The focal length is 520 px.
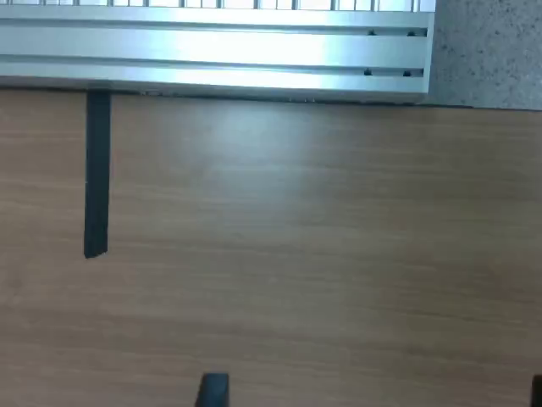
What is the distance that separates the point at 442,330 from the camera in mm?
464

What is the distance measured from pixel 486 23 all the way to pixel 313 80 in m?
0.171

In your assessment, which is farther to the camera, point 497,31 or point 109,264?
point 109,264

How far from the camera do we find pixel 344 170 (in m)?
0.467

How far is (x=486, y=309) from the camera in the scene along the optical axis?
0.458 m

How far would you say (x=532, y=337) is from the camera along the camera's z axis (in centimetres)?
45.5

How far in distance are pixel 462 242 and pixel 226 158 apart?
224 mm

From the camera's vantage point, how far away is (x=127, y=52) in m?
0.429

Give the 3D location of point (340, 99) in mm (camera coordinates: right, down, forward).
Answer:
(60, -91, 449)

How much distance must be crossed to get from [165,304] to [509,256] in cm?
31.5

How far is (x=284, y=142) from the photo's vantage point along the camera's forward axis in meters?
0.472

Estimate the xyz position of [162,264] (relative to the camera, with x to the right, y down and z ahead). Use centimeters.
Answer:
(-10.3, 5.6, 49.5)

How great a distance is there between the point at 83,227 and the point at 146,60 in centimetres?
17.8

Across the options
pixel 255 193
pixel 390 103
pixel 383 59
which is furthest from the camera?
pixel 255 193

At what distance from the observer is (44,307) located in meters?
0.514

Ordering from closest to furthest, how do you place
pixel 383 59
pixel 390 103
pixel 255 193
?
pixel 383 59 → pixel 390 103 → pixel 255 193

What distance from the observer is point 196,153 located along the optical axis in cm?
48.4

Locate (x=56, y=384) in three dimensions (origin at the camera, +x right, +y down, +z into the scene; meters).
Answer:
(-0.211, 0.177, 0.517)

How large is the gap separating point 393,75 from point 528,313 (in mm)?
238

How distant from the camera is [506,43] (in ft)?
1.490

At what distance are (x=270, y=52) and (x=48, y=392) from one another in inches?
15.41

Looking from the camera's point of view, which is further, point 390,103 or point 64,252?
point 64,252

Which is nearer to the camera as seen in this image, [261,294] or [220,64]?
[220,64]
